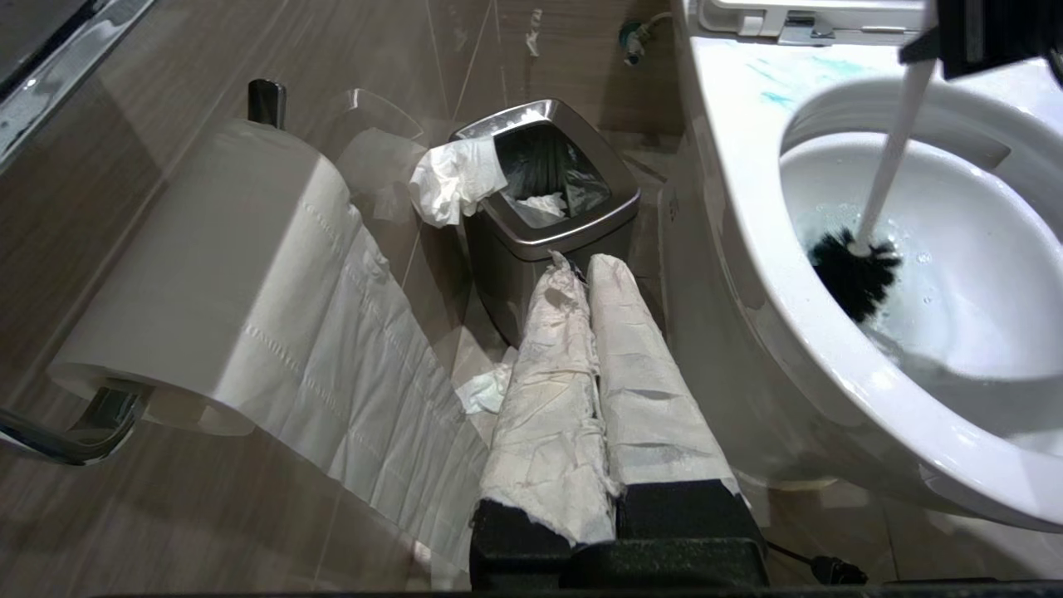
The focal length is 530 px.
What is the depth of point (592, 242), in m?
0.63
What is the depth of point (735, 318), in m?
0.47
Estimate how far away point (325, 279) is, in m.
0.22
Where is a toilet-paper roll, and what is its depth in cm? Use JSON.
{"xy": [249, 314], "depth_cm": 17.7}
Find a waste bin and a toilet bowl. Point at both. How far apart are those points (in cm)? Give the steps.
Waste bin: at (562, 167), depth ≈ 73.0 cm
Toilet bowl: at (906, 404), depth ≈ 34.5 cm
Difference in the image plane ≈ 32.6 cm
Depth difference = 73.0 - 34.5 = 38.5 cm
Distance = √(difference in the image plane² + depth difference²) = √(32.6² + 38.5²) = 50.4 cm
